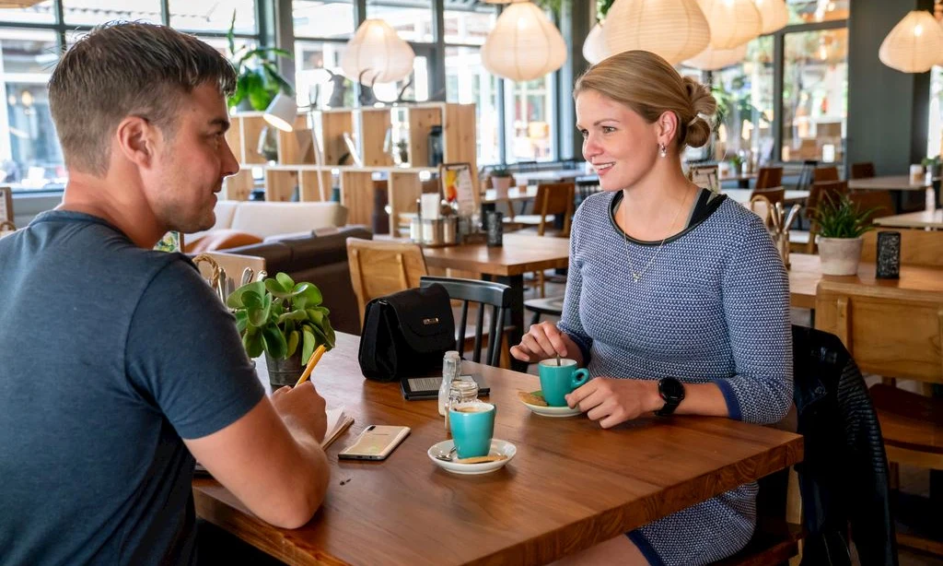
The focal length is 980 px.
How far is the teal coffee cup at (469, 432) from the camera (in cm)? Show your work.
Opposite edges: (472, 400), (472, 458)
True size ≈ 8.7 cm
Size in the image = 458 − 400 = 58 px
Depth = focal length × true size / size in the image = 980 × 8.7 / 58 = 147.0 cm
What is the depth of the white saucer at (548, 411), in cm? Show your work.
Opposite edges: (520, 392), (574, 416)
True size ≈ 10.4 cm
Size in the image = √((574 − 520)² + (416 − 392)²) = 59 px
Depth = focal length × true size / size in the image = 980 × 10.4 / 59 = 172.7 cm
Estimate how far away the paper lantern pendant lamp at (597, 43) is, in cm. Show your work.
Opposite edges: (599, 23), (590, 64)
True size ≈ 30.3 cm
Size in the image = √((599 − 590)² + (64 − 23)²) = 42 px
Depth = focal length × true size / size in the image = 980 × 30.3 / 42 = 707.0 cm
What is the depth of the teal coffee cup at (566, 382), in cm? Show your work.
Opposite edges: (538, 374), (590, 374)
True size ≈ 9.1 cm
Size in the image = 590 − 538 = 52 px
Depth = focal length × true size / size in the image = 980 × 9.1 / 52 = 171.5 cm
